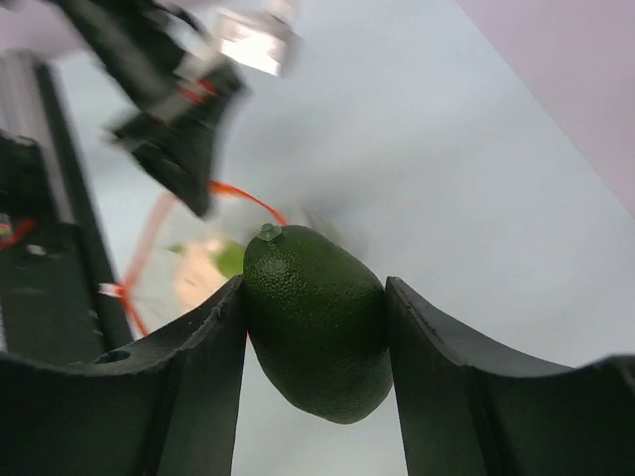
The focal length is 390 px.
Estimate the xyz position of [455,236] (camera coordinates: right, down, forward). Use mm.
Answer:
(191, 1, 552)

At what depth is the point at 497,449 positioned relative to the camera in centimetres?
6.2

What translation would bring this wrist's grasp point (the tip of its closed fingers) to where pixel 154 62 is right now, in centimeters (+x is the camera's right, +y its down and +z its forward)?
(-11.5, -13.7, 12.0)

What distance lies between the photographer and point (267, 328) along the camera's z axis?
0.128m

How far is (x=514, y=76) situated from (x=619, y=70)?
0.189 metres

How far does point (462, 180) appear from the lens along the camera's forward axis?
1.915 ft

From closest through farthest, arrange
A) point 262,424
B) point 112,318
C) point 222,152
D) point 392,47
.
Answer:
point 262,424 < point 112,318 < point 222,152 < point 392,47

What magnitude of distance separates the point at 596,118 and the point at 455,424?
24.19 inches

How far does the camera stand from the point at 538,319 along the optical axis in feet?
1.653

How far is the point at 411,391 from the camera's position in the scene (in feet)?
0.360

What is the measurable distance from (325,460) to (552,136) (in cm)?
57.3

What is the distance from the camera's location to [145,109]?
0.280 m

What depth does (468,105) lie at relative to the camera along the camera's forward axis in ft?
2.079

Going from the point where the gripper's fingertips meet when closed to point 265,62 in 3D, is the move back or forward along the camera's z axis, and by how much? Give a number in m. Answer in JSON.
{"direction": "forward", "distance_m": 0.109}

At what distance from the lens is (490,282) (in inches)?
20.69

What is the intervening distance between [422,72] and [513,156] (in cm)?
20.8

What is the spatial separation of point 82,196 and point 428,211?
1.717 ft

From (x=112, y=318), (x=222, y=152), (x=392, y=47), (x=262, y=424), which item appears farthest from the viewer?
(x=392, y=47)

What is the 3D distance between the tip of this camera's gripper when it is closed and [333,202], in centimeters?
43.3

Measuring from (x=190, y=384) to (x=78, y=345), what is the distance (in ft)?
1.743

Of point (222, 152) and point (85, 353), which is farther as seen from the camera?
point (222, 152)

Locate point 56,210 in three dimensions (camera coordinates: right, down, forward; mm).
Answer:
(-395, -36, 576)

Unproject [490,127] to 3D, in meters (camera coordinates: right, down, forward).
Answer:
(0.269, -0.172, 0.617)

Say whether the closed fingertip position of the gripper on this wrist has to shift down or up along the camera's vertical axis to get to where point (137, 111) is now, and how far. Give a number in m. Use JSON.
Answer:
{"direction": "up", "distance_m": 0.107}

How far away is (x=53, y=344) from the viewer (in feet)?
1.668

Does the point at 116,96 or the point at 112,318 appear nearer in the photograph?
the point at 112,318

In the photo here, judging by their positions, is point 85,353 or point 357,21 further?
point 357,21
